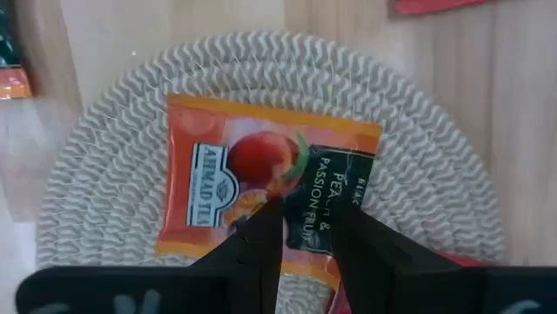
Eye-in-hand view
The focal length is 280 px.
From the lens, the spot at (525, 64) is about 10.5 cm away.
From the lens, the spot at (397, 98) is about 10.4 cm away.
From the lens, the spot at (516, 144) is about 11.1 cm away.
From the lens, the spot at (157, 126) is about 11.1 cm away.
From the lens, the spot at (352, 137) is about 10.3 cm away.
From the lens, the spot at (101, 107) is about 11.0 cm away.
